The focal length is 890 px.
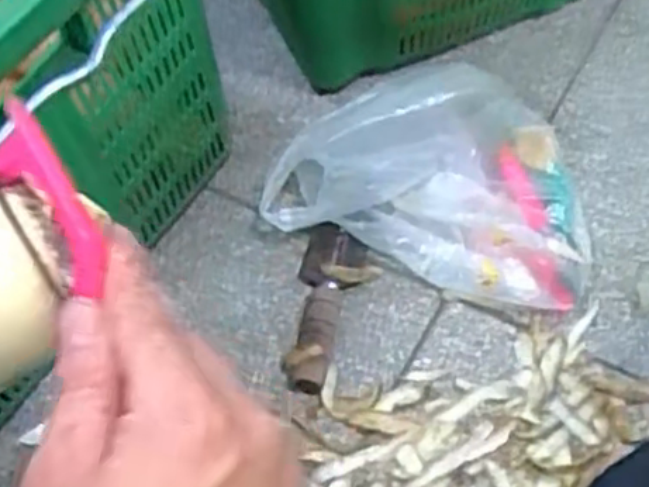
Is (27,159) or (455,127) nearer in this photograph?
(27,159)

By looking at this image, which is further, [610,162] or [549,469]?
[610,162]

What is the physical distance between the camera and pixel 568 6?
99.2 cm

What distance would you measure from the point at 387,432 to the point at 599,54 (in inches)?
19.58

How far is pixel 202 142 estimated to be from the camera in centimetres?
88.8

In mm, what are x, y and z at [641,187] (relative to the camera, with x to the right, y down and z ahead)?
(323, -57, 884)

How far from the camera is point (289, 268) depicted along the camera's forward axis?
0.888 m

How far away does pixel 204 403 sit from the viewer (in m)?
0.279

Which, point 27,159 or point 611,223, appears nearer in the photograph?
point 27,159

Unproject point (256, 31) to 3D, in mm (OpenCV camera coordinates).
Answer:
(-76, -247, 1067)

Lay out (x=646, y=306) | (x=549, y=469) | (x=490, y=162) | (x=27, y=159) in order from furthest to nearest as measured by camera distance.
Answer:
(x=490, y=162) > (x=646, y=306) > (x=549, y=469) > (x=27, y=159)

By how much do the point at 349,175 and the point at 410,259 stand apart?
0.100m

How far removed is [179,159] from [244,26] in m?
0.270

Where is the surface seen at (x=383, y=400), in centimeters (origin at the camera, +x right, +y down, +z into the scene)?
(5.4, 14.0, 79.1)

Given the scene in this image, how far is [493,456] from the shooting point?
749 millimetres

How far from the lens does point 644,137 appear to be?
0.911 metres

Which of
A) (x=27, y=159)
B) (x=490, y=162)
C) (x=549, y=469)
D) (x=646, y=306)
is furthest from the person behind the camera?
(x=490, y=162)

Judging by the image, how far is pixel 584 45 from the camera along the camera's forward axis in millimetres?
982

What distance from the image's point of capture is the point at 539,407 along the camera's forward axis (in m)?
0.765

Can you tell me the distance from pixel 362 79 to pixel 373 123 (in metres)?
0.120

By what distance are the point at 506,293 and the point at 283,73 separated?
0.380 metres

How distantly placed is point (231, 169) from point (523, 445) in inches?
16.50

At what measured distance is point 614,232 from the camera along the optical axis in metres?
0.858
